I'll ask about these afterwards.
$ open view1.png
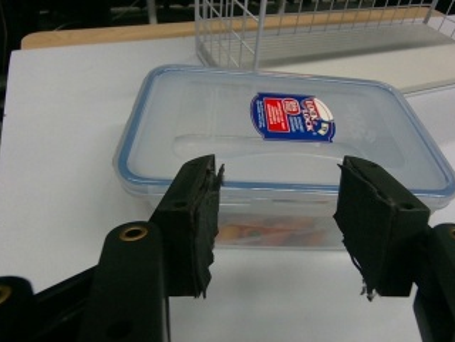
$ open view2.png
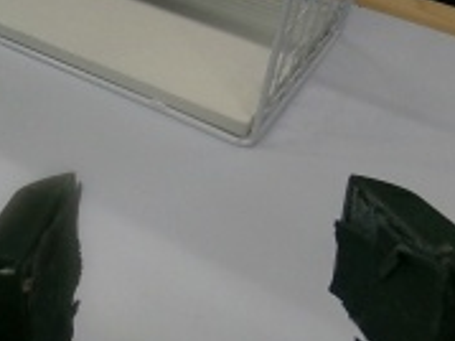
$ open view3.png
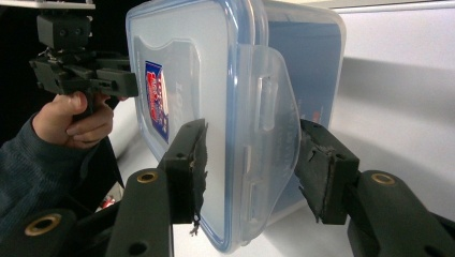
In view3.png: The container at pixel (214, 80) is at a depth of 93 mm.
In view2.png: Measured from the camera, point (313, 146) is 323 mm away.
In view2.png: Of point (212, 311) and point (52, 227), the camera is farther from point (212, 311).
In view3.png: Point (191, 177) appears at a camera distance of 74 mm.
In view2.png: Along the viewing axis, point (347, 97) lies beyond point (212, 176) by 71 mm.
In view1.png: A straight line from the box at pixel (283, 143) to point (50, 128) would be 218 mm long.
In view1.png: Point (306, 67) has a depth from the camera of 361 mm.
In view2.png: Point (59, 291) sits 82 mm from the camera.
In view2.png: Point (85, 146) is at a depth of 292 mm.
